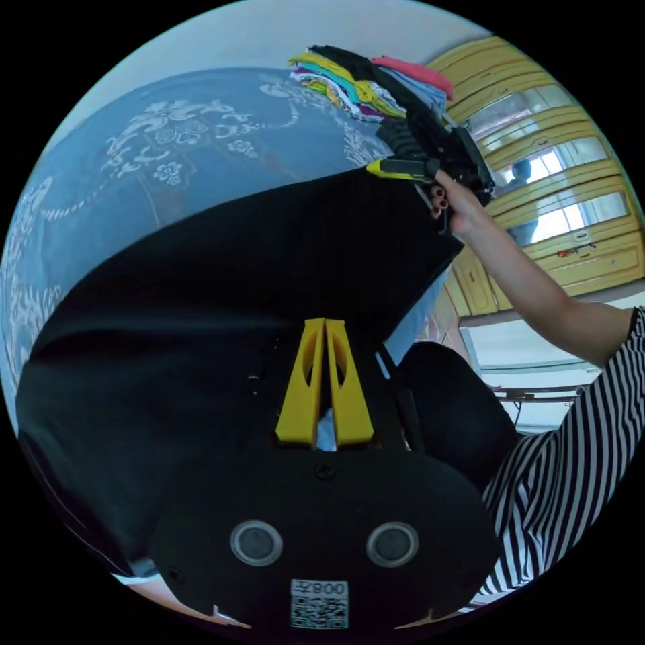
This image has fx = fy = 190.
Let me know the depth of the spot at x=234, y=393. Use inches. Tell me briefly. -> The camera sees the spot at x=234, y=393 at a depth of 7.2 in.
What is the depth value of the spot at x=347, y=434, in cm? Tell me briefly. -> From where the picture was taken, the spot at x=347, y=434 is about 6.3 cm away.
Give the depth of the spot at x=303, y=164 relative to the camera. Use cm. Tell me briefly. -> The spot at x=303, y=164 lies at roughly 27.3 cm from the camera.
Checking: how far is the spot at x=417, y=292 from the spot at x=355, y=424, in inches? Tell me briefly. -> Taking depth into account, the spot at x=417, y=292 and the spot at x=355, y=424 are 13.1 in apart.
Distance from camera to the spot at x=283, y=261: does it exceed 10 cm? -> Yes.
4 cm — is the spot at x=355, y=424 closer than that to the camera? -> No.
